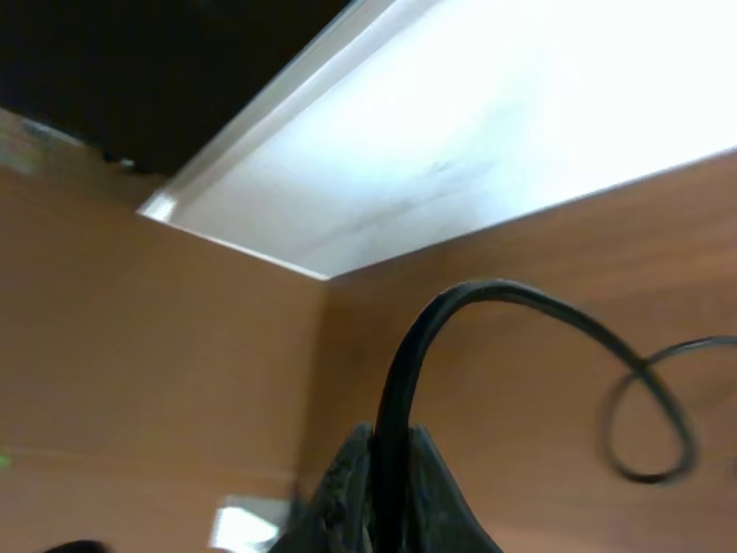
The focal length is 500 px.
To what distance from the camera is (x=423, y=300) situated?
0.860m

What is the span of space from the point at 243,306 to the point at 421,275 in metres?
0.369

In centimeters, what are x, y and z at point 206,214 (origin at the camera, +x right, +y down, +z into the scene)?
(-28.6, -11.1, 89.9)

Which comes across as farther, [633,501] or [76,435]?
[76,435]

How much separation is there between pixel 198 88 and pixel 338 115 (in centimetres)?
44.6

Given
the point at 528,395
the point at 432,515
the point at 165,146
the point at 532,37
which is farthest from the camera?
the point at 165,146

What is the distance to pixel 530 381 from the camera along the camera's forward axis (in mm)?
645

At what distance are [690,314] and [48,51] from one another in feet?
3.267

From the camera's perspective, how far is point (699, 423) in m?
0.479

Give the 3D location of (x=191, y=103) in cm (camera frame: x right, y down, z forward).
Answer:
(-32.1, -31.5, 91.7)

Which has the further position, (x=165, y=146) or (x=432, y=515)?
(x=165, y=146)

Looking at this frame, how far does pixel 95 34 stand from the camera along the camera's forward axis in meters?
0.820

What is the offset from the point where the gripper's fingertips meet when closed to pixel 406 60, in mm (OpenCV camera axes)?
(34, -249, 397)

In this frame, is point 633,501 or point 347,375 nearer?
point 633,501

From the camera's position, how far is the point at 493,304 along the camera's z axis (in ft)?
2.409

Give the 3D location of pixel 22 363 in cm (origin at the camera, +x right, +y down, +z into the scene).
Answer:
(-52.2, 13.1, 77.3)

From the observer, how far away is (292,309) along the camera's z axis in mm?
1078

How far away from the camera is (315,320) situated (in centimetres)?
110.6

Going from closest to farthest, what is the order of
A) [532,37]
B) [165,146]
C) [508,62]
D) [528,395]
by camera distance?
[532,37] → [508,62] → [528,395] → [165,146]

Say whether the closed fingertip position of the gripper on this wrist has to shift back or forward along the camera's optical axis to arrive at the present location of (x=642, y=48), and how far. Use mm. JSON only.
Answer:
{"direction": "forward", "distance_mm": 340}

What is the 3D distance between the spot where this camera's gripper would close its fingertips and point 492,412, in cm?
62.2

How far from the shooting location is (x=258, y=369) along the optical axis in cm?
99.9

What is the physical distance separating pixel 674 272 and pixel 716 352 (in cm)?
10.0

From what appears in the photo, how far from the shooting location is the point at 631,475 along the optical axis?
51.3cm

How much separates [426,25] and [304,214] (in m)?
0.446

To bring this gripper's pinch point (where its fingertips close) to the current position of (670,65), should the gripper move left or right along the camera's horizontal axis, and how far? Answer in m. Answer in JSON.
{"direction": "right", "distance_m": 0.277}

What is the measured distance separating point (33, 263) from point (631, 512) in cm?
89.9
